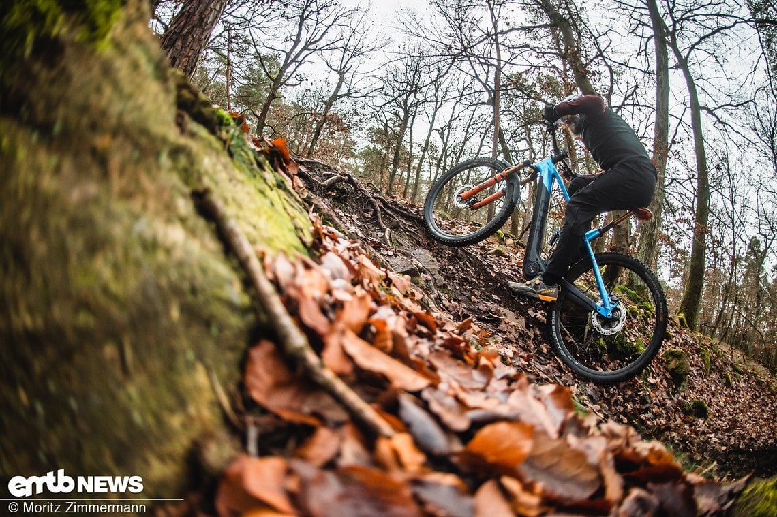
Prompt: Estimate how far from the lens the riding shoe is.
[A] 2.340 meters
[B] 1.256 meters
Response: [A]

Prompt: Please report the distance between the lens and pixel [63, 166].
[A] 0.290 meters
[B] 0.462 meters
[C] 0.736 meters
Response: [C]

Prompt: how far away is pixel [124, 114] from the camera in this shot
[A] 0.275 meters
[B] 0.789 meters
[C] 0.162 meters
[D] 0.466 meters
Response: [B]

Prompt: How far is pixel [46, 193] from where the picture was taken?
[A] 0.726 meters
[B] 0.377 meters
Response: [A]

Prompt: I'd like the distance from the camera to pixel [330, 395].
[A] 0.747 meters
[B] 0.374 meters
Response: [A]

